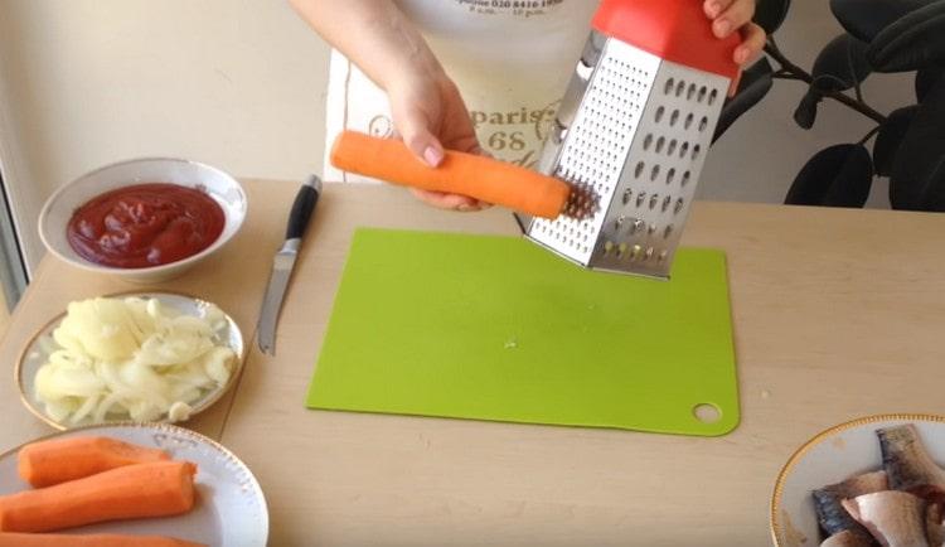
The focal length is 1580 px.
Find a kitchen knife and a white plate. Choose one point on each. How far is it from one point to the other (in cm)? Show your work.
Kitchen knife: at (286, 262), depth: about 129.6 cm
White plate: at (48, 343), depth: about 119.9 cm
Offset in the image plane: about 18.0 cm
Depth offset = 129.6 - 119.9 = 9.7 cm
Straight-line distance = sqrt(offset in the image plane^2 + depth offset^2) = sqrt(18.0^2 + 9.7^2) = 20.4 cm
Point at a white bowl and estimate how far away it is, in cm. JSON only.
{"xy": [140, 175], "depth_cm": 134.9}
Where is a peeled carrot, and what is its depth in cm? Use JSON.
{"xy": [451, 174], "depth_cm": 118.3}
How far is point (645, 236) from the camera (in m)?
1.167
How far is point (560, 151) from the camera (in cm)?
119.2
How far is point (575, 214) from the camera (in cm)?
117.5
